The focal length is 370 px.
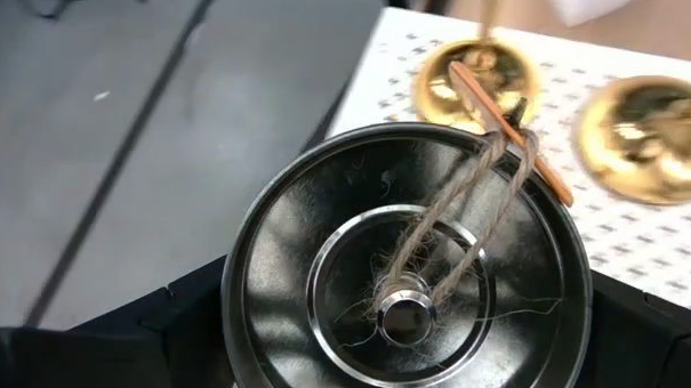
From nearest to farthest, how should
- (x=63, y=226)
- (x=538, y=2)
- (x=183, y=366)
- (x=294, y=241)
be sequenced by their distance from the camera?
1. (x=183, y=366)
2. (x=294, y=241)
3. (x=538, y=2)
4. (x=63, y=226)

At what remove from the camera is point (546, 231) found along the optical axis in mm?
81

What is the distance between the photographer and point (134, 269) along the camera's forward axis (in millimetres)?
1408

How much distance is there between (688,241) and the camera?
0.544ft

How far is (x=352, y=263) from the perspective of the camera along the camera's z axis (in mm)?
87

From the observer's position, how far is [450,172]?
84 millimetres

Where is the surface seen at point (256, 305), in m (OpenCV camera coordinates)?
(-0.020, 0.025, 0.084)

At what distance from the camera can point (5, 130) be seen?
5.825ft

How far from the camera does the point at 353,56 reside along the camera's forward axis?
1.441m

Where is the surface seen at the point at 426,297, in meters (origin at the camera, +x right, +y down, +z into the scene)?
(0.017, 0.022, 0.079)

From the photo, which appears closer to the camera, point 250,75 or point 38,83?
point 250,75

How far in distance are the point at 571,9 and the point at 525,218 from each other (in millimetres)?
373

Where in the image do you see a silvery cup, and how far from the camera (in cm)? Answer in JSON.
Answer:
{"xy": [409, 260], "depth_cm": 8.4}

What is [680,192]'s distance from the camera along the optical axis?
6.54 inches

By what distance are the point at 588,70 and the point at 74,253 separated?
180.2 cm

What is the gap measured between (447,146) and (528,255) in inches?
1.21

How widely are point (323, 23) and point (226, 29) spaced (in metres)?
0.450

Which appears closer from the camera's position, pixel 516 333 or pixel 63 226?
pixel 516 333
